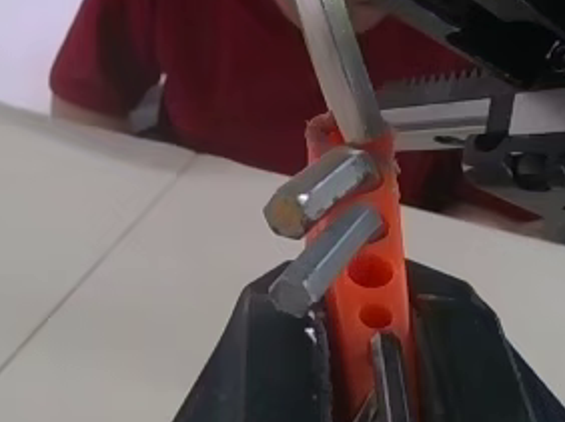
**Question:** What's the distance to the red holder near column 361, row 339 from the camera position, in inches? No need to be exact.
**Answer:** Estimated at 3 inches.

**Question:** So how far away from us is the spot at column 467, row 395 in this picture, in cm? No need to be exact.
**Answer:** I'd estimate 7 centimeters.

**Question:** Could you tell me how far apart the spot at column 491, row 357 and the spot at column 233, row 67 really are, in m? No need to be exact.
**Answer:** Close to 0.78 meters.

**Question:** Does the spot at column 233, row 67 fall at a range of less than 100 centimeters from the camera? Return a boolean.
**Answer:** True

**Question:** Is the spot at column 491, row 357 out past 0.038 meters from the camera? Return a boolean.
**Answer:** True

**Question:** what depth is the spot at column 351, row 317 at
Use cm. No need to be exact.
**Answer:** That's 8 centimeters.

